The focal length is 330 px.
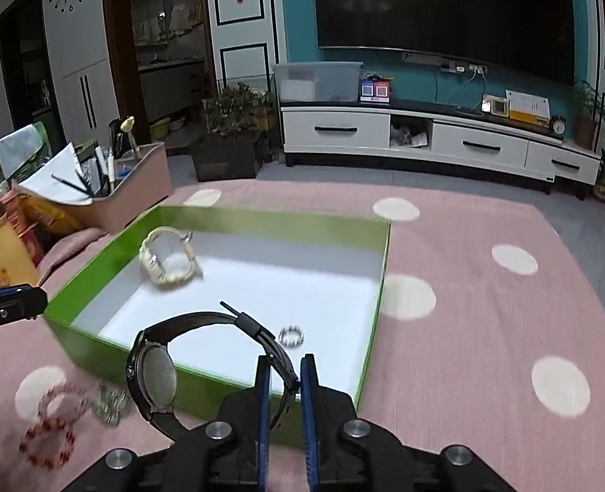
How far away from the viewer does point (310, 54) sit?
1.834 m

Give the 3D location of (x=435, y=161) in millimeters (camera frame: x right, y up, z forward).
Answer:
(761, 494, 1758)

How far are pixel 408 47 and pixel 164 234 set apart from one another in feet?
6.235

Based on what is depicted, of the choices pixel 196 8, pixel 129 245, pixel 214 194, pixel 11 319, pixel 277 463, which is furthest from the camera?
pixel 196 8

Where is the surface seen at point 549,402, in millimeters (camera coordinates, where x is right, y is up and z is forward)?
(216, -126, 202)

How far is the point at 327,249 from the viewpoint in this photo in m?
0.346

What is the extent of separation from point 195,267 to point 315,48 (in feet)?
6.324

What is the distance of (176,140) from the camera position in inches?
114.11

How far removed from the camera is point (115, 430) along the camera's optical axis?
204mm

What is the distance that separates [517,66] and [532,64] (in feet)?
0.364

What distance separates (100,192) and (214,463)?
54.7cm

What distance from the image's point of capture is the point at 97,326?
29.1 cm

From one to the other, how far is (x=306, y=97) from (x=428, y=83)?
0.771 m

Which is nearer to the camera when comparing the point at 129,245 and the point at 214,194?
the point at 129,245

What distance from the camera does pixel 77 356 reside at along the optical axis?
0.782ft

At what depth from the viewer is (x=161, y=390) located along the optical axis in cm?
12.6

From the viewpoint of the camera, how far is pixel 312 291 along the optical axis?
1.118 ft

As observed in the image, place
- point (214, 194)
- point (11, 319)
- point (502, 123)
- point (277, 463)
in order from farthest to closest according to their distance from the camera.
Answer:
1. point (502, 123)
2. point (214, 194)
3. point (277, 463)
4. point (11, 319)

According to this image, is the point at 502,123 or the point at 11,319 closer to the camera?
the point at 11,319

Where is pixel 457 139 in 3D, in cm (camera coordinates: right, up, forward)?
(85.2, 60.2, 163.1)

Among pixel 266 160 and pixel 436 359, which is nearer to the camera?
pixel 436 359

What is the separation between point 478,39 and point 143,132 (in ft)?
8.681

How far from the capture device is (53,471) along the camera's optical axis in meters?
0.162
